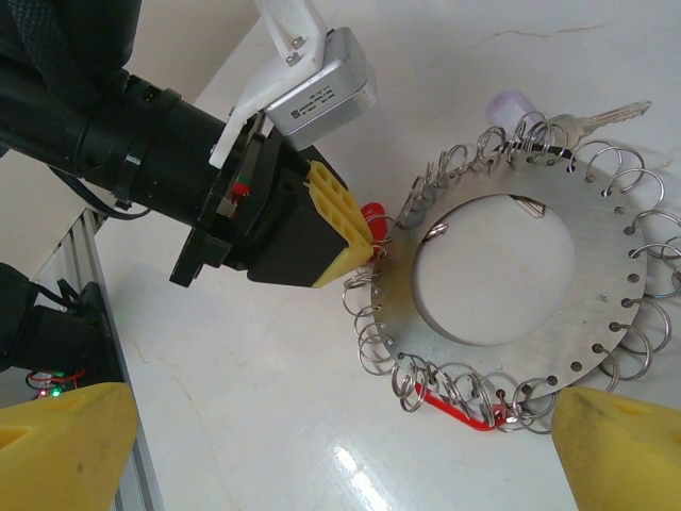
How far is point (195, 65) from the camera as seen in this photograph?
665mm

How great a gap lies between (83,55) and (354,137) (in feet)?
0.72

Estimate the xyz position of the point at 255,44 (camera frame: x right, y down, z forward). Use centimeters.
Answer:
(-11.0, -28.1, 55.3)

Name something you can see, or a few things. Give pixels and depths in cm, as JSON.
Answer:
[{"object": "purple tag", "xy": [511, 106], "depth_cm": 26.1}]

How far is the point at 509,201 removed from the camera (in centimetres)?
23.4

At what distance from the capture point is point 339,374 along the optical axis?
251 millimetres

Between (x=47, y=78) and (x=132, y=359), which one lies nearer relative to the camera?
(x=47, y=78)

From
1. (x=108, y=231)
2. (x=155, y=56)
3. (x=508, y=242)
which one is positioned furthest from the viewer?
(x=155, y=56)

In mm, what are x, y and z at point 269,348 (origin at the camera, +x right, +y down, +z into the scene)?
(-48, 66, 295)

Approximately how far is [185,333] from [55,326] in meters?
0.15

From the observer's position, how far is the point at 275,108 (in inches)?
6.50

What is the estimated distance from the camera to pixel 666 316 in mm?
169

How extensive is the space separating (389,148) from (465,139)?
0.06 metres

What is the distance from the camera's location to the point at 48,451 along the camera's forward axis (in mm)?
68

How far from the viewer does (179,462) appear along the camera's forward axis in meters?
0.30

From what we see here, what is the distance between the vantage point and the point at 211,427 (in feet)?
0.97

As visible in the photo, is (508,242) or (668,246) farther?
(508,242)

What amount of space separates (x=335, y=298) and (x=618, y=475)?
212 mm
